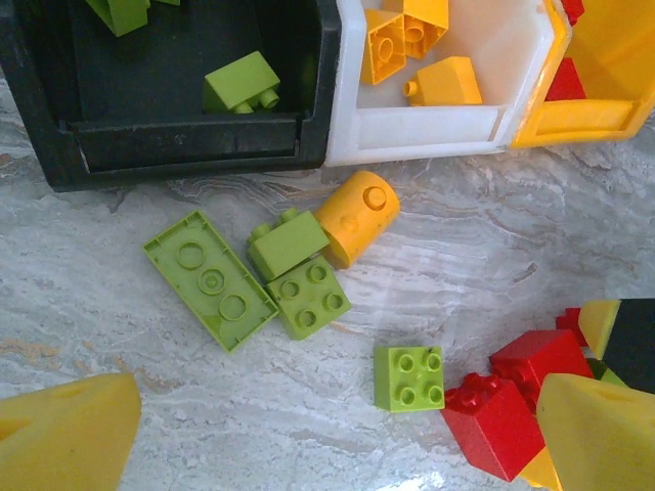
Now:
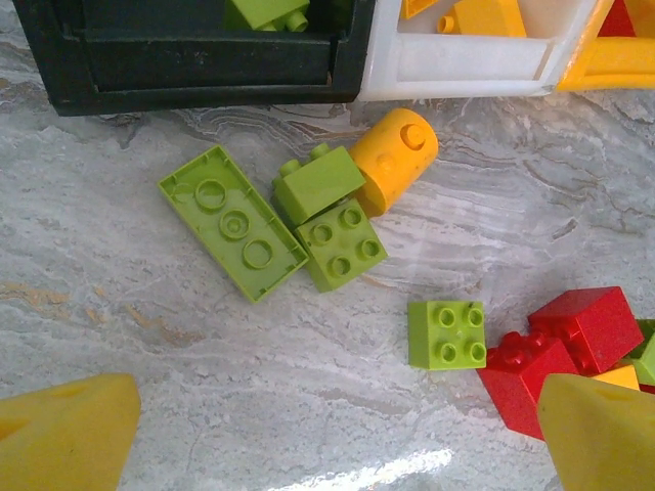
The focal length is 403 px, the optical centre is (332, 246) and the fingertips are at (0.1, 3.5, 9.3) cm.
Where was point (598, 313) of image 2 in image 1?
[549, 356]
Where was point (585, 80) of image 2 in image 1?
[538, 138]
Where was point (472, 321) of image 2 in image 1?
[430, 366]
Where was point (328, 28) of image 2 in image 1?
[295, 106]
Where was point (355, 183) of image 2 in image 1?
[320, 244]
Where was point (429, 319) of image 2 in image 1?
[390, 365]
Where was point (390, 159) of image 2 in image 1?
[353, 219]
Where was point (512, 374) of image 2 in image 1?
[468, 415]
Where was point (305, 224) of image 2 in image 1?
[275, 280]
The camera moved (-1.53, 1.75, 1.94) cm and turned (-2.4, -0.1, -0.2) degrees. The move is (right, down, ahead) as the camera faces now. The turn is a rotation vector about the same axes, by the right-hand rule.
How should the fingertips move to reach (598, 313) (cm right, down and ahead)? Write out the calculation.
In image 1: (549, 356)
Lens distortion: small
Corrected for the turn = (549, 356) rotated by (2.4, 0.1, 0.2) degrees = (547, 339)
Disparity in x = 547 - 598 = -51 px
Pixels from centre = 547 - 332 = 215 px
Depth = (focal length × move right - pixels from centre × move ahead) / disparity = (403 × (-1.53) - 215 × 1.94) / (-51) = (-616.59 - 417.1) / (-51) = -1033.69 / (-51) = 20.3 cm
Right of the camera ≈ 13.6 cm
Down from the camera ≈ 3.4 cm
Offset = (right, down, depth) - fingertips = (13.6, 3.4, 20.3) - (0.1, 3.5, 9.3) = (13.5, -0.1, 11.0) cm
Between the fingers? no
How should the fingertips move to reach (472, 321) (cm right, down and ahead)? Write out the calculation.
In image 1: (430, 366)
Lens distortion: small
Corrected for the turn = (430, 366) rotated by (2.4, 0.1, 0.2) degrees = (429, 348)
Disparity in x = 429 - 472 = -43 px
Pixels from centre = 429 - 332 = 97 px
Depth = (focal length × move right - pixels from centre × move ahead) / disparity = (403 × (-1.53) - 97 × 1.94) / (-43) = (-616.59 - 188.18) / (-43) = -804.77 / (-43) = 18.7 cm
Right of the camera = (x - centre x) × depth / focal length = (472 - 332) × 18.7 / 403 = 6.5 cm
Down from the camera = (y - centre y) × depth / focal length = (321 - 246) × 18.7 / 403 = 3.5 cm
Offset = (right, down, depth) - fingertips = (6.5, 3.5, 18.7) - (0.1, 3.5, 9.3) = (6.4, 0.0, 9.4) cm
Between the fingers? no
